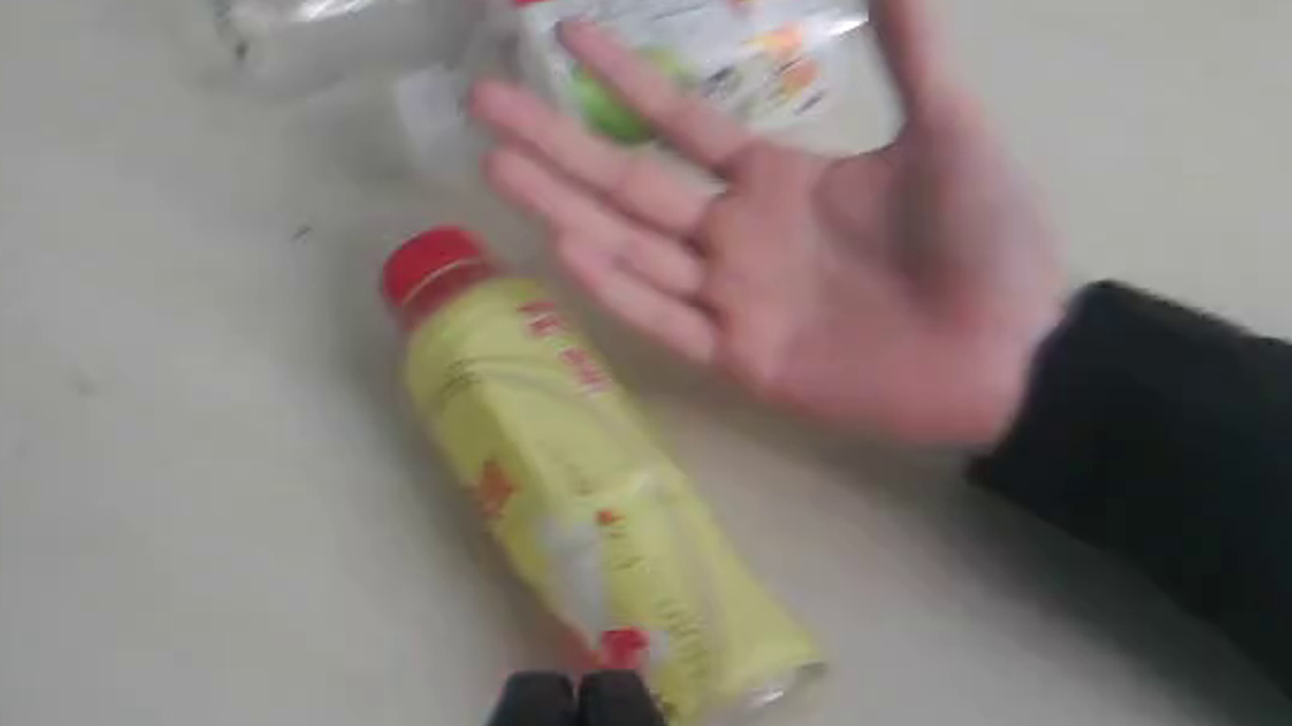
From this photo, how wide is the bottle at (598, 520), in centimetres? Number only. 5.8
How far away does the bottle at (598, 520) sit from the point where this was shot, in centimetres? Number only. 33.9
